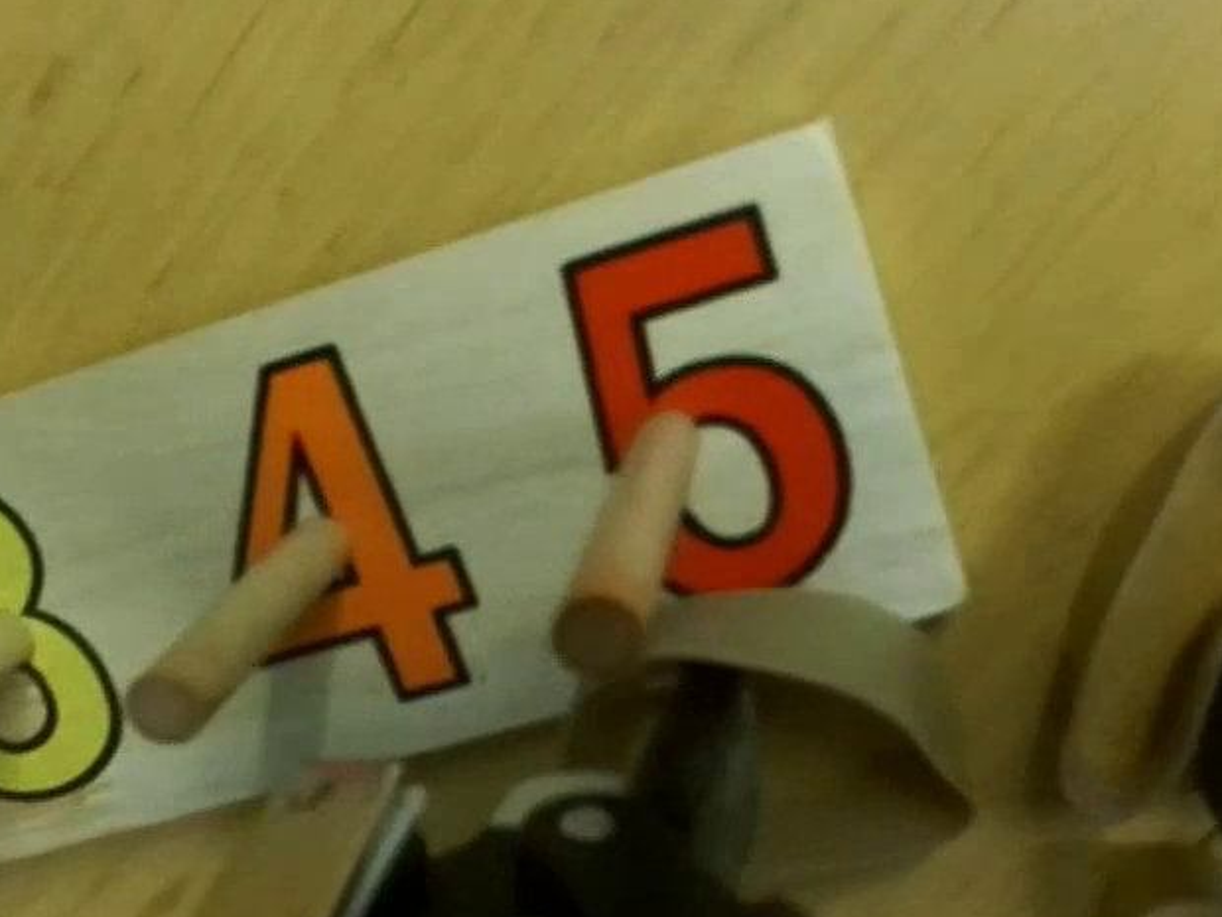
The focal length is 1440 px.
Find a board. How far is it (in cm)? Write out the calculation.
Location: (420, 401)
Endpoints: (107, 364), (225, 804)
Apparent span = √((225 - 107)² + (804 - 364)²) = 456 px
Real span ≈ 5.4 cm
Depth = focal length · real span / apparent span = 1440 · 5.4 / 456 = 17.1 cm
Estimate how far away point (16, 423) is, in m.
0.164
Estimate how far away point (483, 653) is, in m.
0.167
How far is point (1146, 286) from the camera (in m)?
0.155
